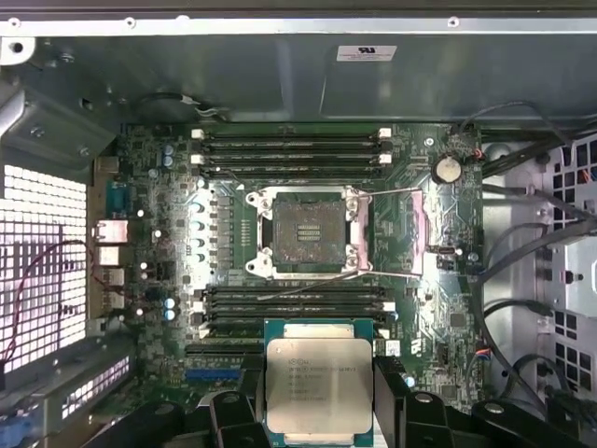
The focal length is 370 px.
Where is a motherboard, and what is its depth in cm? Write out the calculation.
Pixel: (235, 226)
Opposite edges: (101, 268), (480, 265)
Size in the image = sqrt((480 - 101)^2 + (268 - 265)^2) = 379 px
Physical size ≈ 30.5 cm
Distance from the camera = focal length * physical size / size in the image = 370 * 30.5 / 379 = 29.8 cm
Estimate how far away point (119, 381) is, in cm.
27.4
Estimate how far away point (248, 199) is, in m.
0.305
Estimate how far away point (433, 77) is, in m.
0.223
